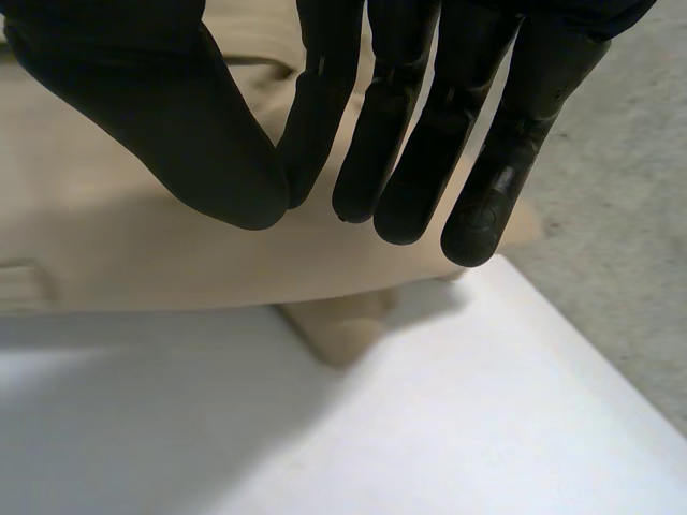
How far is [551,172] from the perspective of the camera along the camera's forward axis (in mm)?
562

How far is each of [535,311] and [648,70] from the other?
31.6 centimetres

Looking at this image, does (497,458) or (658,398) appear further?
(658,398)

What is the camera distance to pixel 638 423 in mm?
486

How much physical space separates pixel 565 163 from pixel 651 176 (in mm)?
96

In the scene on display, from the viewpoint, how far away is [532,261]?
589 mm

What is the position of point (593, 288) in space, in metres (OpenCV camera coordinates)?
(0.336, 0.045, 0.556)

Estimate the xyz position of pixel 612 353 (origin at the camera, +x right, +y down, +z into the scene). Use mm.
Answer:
(361, 132, 555)

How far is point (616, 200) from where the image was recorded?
0.529 m

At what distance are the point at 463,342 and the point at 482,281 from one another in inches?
5.05

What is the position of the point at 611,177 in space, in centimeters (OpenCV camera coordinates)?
(34.3, -9.7, 52.9)

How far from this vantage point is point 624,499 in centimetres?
37.7

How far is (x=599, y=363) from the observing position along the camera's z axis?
0.538 metres

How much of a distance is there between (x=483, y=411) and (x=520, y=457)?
0.143 feet

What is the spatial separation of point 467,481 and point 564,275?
1.216ft

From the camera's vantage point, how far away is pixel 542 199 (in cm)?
57.2

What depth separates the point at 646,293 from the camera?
0.527m

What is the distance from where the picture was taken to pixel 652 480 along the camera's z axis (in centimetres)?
42.1

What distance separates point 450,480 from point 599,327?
0.381 meters

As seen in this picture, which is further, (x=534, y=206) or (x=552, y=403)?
(x=534, y=206)
